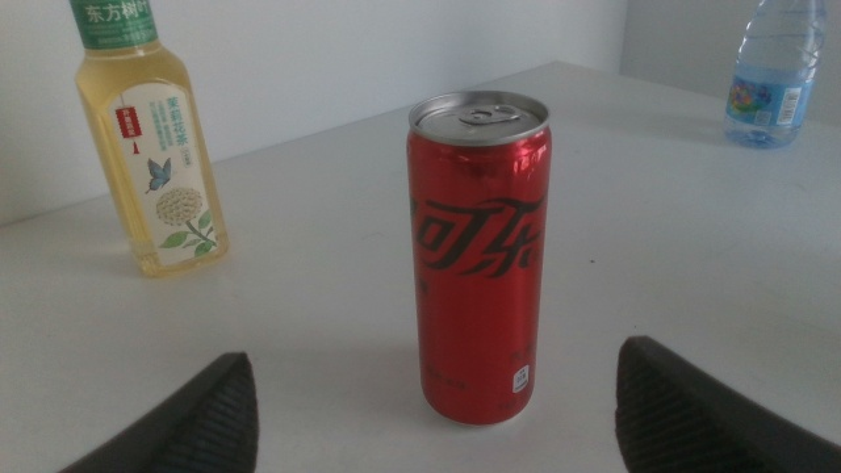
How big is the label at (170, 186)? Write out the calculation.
Physical size ≈ 11.9 cm
Endpoints: (143, 84), (189, 258)
Size in the image = √((189 - 143)² + (258 - 84)²) = 180 px
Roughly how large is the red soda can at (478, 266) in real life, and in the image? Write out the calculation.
Physical size ≈ 15.0 cm
Endpoints: (478, 92), (478, 423)
Size in the image = 423 - 92 = 331 px
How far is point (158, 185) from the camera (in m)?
0.373
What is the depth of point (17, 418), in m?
0.295
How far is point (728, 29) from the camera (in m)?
0.792
